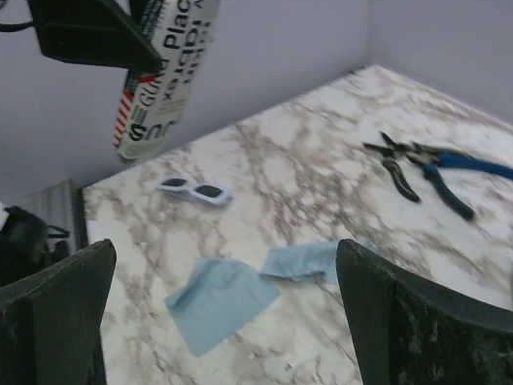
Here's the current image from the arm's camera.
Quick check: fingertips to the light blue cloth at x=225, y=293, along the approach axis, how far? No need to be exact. 156 mm.
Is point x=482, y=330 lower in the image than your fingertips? Yes.
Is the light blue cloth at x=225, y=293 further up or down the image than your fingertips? Down.
